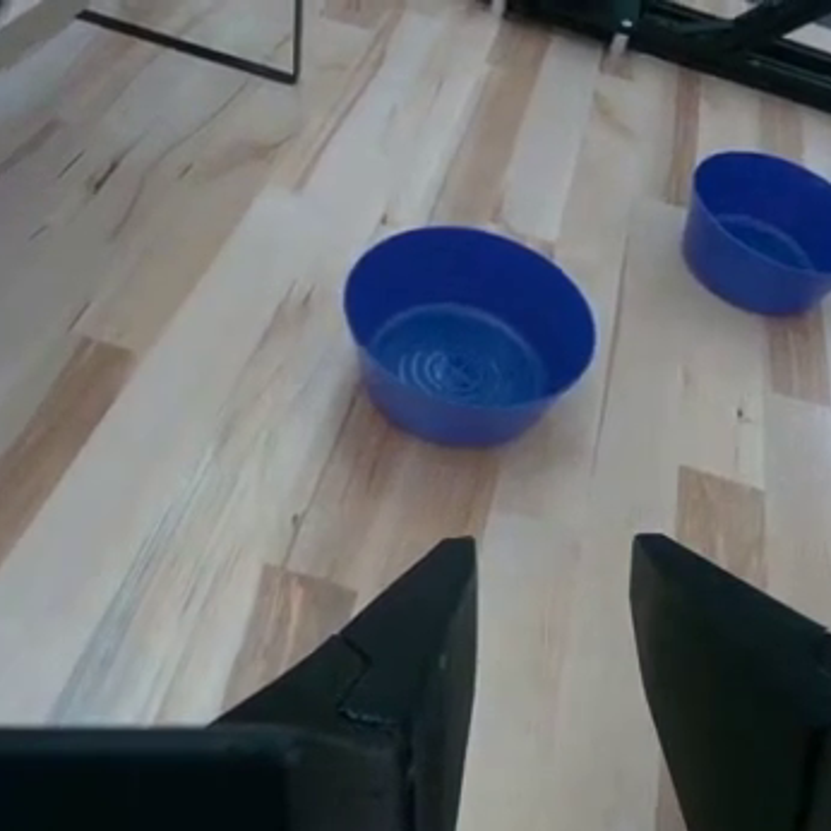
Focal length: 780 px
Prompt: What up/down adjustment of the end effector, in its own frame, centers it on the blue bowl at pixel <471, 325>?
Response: 1.2 inches down

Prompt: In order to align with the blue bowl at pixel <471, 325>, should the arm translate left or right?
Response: left

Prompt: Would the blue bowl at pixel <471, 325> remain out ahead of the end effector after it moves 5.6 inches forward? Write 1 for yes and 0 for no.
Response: 1

